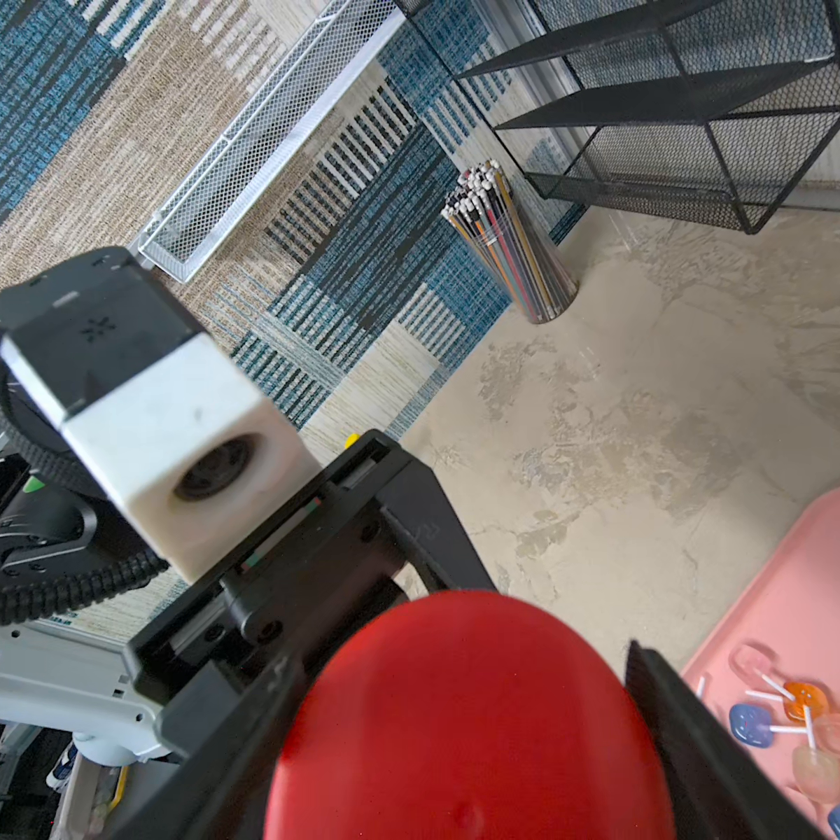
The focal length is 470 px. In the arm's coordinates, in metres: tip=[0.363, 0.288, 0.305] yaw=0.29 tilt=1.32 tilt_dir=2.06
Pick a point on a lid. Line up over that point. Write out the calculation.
Lid: at (473, 743)
Spot straight below the gripper: (470, 684)
Offset right in the image ~ 0.007 m
Offset up in the image ~ -0.011 m
Image right, in the arm's axes = (cos(yaw), sin(yaw)) = (cos(0.29), sin(0.29)) = (0.958, 0.286)
Image up, in the arm's axes = (-sin(yaw), cos(yaw)) = (-0.286, 0.958)
Move = offset right * image right + offset up * image up = 0.007 * (0.958, 0.286) + (-0.011) * (-0.286, 0.958) = (0.010, -0.009) m
New position = tip + move = (0.363, 0.288) + (0.010, -0.009) = (0.373, 0.279) m
Length of the move = sqrt(0.010**2 + (-0.009)**2) = 0.013 m
Lined up before moving (within 0.02 m)? 0.013 < 0.02, so yes
